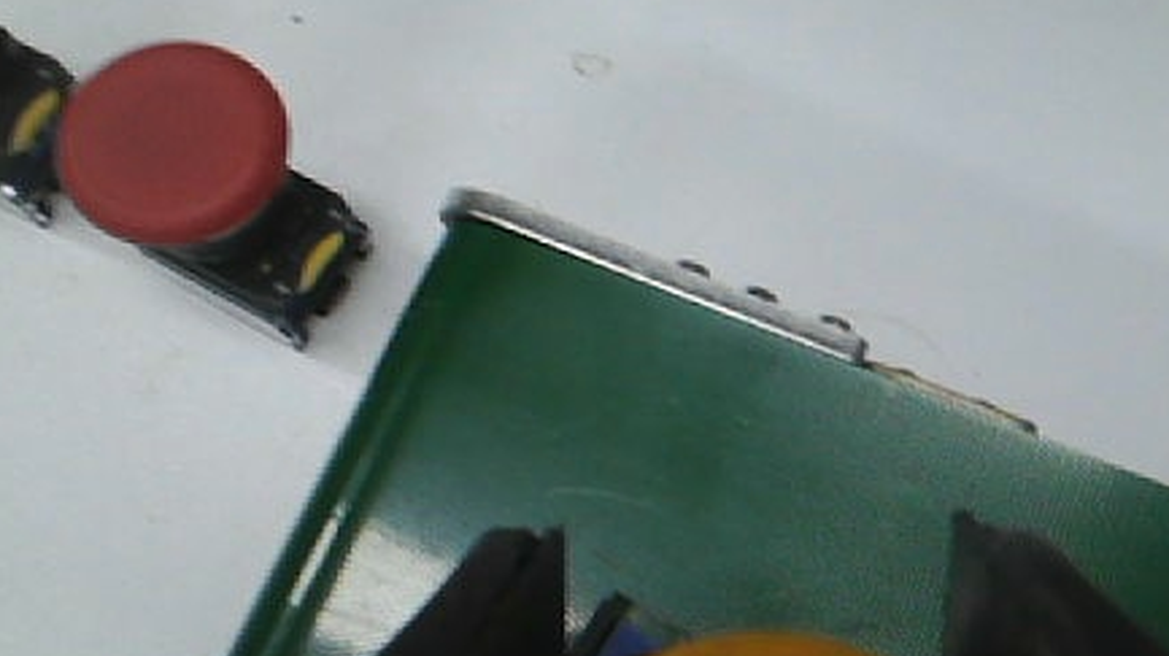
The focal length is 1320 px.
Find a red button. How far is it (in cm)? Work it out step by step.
Position in the image: (174, 130)
Edges: (58, 144), (287, 144)
Span in pixels = 287 − 58 = 229 px
Physical span ≈ 3.8 cm
Distance = focal length × physical span / span in pixels = 1320 × 3.8 / 229 = 21.9 cm
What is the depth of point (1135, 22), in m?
0.34
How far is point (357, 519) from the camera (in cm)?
21.9
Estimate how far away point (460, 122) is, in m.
0.31
